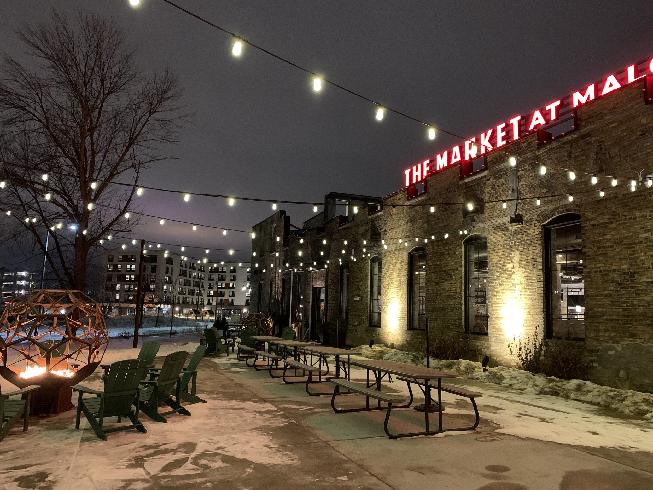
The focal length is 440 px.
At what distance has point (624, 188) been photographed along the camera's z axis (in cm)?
877

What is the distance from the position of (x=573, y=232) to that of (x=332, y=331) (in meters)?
11.3

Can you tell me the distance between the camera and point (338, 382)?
666cm

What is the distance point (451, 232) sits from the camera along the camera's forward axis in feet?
44.1

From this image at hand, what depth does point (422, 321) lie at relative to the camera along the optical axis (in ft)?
48.9

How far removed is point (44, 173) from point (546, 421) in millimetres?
12974

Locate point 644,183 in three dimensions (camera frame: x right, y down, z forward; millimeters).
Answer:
(6166, -1186, 8445)

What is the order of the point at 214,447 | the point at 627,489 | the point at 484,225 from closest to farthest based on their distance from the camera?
the point at 627,489 → the point at 214,447 → the point at 484,225

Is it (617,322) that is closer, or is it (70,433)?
(70,433)

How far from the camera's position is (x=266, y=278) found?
2967cm

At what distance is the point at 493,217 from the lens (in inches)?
469

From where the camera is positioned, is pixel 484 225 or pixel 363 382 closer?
pixel 363 382

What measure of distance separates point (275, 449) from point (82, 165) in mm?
13753

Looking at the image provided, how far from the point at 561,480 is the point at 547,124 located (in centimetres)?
923

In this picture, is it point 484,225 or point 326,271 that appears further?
point 326,271

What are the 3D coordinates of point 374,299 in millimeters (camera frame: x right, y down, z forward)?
(1962, 2200, 17625)

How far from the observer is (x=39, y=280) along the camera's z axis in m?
22.0

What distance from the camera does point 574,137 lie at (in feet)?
32.5

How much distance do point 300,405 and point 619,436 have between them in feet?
14.6

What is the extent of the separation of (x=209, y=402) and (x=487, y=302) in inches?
321

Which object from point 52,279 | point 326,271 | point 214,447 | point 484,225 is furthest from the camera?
point 326,271

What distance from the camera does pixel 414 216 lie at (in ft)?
50.5

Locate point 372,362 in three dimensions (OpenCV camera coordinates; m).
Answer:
(0.79, 2.01, 7.46)
